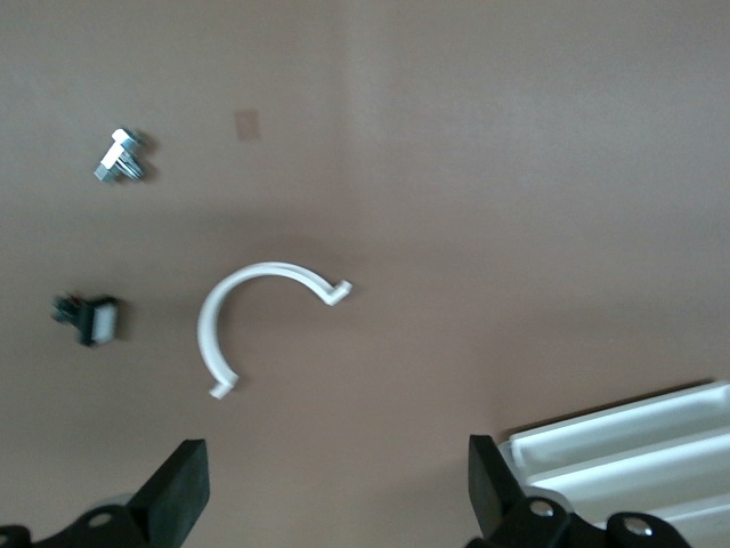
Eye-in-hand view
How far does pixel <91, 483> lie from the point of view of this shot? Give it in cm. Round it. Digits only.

55

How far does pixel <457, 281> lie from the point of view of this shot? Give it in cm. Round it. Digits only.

48

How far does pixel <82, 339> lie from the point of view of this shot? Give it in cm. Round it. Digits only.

47

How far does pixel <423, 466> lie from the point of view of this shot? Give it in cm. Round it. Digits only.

54

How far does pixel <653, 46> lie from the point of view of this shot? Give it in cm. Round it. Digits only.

42

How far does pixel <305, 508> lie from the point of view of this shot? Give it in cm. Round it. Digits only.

56

